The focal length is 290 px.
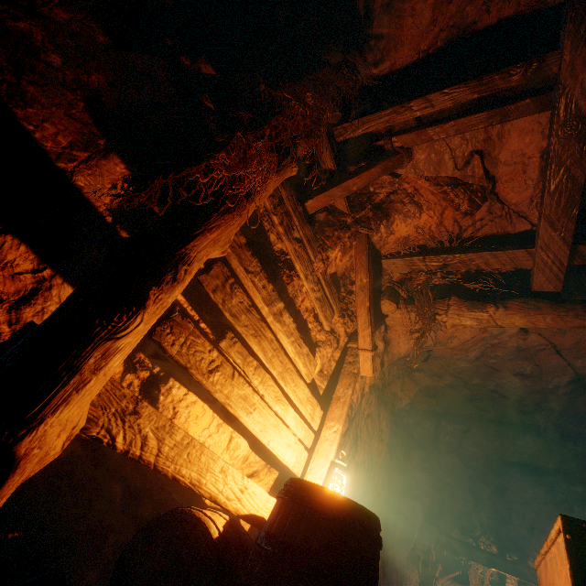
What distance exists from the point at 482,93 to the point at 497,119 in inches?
14.1

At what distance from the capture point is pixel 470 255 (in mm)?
3652

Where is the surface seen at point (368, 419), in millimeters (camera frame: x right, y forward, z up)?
(1457, 5652, -2446)

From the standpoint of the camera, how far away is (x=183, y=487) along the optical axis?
241 cm

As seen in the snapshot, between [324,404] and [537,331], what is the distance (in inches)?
137

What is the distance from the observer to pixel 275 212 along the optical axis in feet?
8.82

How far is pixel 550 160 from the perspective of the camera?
102 inches

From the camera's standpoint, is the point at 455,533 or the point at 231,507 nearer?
the point at 231,507

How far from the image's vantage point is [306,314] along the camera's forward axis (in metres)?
3.52

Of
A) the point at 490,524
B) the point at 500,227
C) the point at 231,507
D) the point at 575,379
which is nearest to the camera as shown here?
the point at 231,507

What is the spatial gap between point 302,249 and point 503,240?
8.61ft

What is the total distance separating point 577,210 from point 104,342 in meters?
3.94

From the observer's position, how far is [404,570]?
8.12 m

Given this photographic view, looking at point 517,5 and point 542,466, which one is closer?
point 517,5

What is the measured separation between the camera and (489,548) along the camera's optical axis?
8836 mm

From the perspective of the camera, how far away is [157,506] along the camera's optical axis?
7.25ft

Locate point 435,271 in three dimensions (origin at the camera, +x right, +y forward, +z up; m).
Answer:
(1.93, 3.97, 0.29)

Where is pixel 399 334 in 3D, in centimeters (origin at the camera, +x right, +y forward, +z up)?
(184, 505, -72)

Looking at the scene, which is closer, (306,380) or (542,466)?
(306,380)

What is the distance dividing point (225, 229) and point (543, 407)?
7066 millimetres

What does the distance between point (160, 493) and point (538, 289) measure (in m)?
4.44

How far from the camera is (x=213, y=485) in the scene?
6.62 ft

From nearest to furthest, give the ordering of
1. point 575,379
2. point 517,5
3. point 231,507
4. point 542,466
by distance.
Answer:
1. point 231,507
2. point 517,5
3. point 575,379
4. point 542,466
